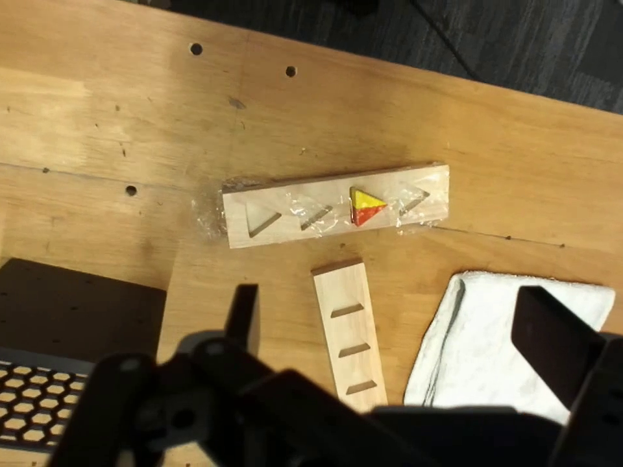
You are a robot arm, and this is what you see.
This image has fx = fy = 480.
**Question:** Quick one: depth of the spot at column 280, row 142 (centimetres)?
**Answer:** Approximately 42.8cm.

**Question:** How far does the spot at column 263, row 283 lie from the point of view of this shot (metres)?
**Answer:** The depth is 0.467m.

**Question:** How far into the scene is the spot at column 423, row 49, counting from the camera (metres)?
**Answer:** I'd estimate 1.324m.

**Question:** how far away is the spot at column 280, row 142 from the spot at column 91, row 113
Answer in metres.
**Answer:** Close to 0.159m.

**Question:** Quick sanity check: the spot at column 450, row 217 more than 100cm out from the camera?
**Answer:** No.

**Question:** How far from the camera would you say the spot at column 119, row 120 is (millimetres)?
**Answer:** About 393mm from the camera.

